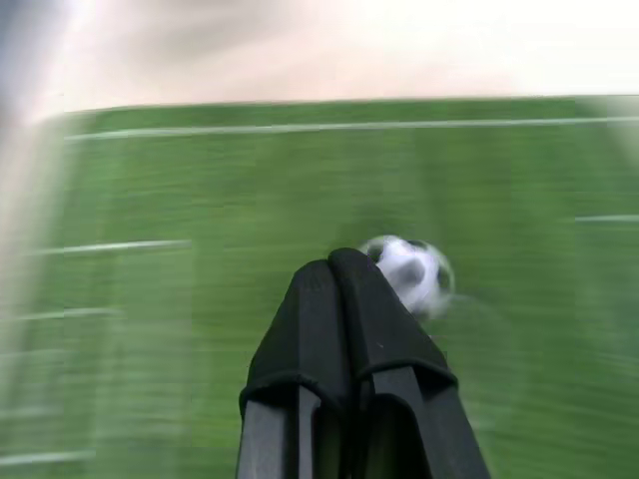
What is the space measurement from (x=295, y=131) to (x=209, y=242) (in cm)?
5.8

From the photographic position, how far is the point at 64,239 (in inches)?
5.01

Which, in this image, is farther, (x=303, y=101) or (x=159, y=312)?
(x=303, y=101)

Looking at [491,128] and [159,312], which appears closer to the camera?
[159,312]

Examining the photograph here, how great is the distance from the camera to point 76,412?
106 mm

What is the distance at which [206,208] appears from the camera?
0.445 ft

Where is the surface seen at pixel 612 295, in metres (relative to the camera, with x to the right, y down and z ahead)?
(0.096, 0.018, 0.125)

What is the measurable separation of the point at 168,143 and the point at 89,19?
0.334ft

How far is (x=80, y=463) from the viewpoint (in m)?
0.10

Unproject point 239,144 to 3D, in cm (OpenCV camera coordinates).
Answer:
(-2.9, -3.6, 15.1)

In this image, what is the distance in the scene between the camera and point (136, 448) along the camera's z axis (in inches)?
4.01

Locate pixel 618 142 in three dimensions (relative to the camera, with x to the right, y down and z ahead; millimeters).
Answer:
(124, -39, 159)

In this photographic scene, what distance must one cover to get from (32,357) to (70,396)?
1.7 cm

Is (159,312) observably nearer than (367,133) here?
Yes

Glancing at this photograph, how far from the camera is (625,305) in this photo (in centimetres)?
12.4

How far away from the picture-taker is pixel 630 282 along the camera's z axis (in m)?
0.13

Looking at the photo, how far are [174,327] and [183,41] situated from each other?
14.2cm

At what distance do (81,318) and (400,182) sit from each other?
114mm

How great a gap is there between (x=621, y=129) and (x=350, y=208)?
0.405ft

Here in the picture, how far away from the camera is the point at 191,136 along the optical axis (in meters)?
0.15

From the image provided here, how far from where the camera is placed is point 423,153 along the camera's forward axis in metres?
0.15
